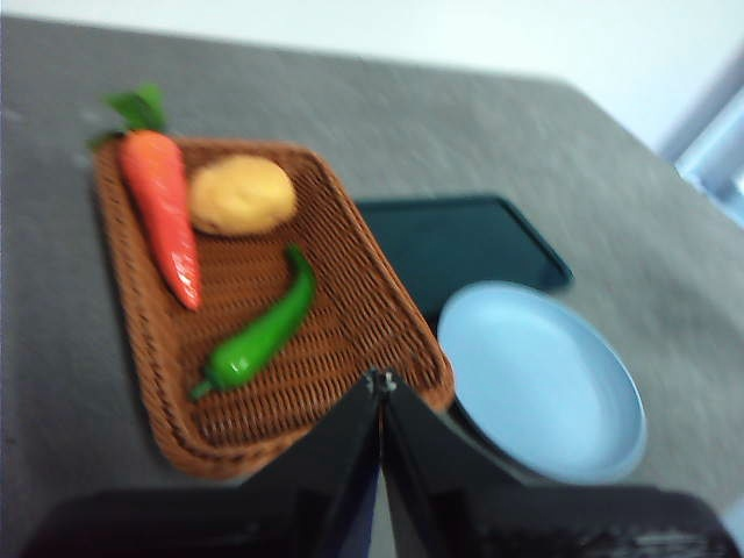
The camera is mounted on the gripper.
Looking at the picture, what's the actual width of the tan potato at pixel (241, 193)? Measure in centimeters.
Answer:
8.4 cm
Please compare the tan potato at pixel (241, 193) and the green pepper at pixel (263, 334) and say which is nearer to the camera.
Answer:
The green pepper
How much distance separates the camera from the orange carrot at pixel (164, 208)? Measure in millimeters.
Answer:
387 mm
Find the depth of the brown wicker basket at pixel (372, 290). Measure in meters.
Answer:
0.422 m
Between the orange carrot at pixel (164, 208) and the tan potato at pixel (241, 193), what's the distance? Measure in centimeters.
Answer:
6.0 cm
